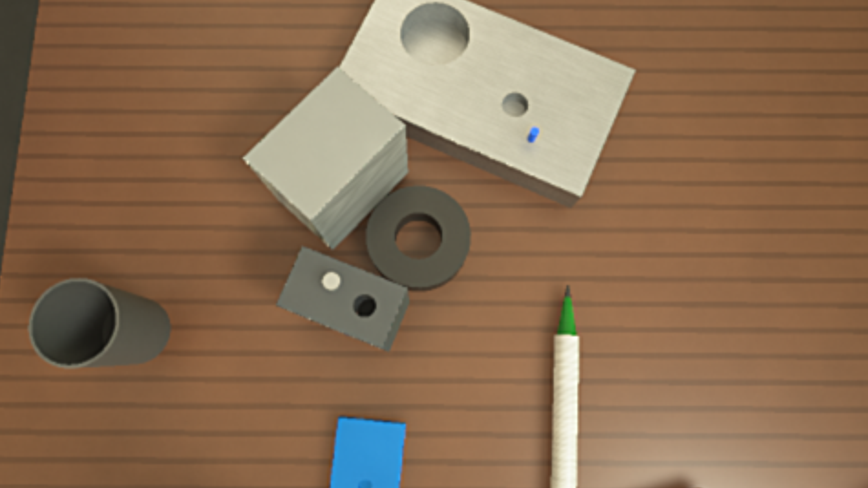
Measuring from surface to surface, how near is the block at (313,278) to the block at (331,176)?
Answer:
0.014m
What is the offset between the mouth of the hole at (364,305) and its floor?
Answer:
0.021m
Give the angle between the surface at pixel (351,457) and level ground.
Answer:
0 deg
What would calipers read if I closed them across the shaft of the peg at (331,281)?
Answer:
0.009m
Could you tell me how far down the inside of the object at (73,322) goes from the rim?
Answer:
0.059m
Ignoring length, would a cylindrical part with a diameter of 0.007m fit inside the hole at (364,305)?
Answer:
Yes
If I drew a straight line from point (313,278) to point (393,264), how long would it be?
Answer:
0.064m
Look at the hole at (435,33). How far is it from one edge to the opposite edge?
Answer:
0.049m
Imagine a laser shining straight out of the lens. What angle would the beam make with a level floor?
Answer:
76 deg
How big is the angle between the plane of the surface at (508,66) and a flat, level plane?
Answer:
0 deg
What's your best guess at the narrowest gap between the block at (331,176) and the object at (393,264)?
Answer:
0.006m
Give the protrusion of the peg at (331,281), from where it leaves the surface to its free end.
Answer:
0.007m
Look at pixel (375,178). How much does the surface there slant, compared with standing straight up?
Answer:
0 deg
